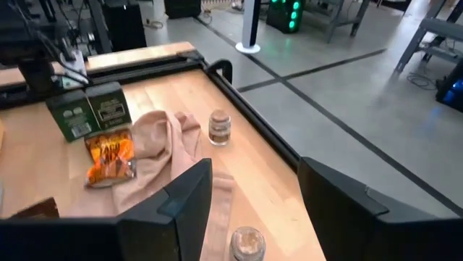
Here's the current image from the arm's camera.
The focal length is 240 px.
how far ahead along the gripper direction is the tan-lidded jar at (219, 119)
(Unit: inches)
11.9
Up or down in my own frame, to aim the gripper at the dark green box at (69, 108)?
down
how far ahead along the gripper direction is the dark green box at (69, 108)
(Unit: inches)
11.3
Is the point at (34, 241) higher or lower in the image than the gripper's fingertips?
lower
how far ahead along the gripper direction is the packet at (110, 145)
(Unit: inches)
10.9
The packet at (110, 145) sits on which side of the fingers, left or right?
left
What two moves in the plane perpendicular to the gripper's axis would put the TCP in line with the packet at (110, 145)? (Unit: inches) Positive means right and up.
[-8.8, -4.5]
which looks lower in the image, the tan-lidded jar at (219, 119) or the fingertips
the fingertips
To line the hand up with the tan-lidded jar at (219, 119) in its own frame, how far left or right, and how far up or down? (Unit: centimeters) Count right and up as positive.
[-3.2, -7.3]
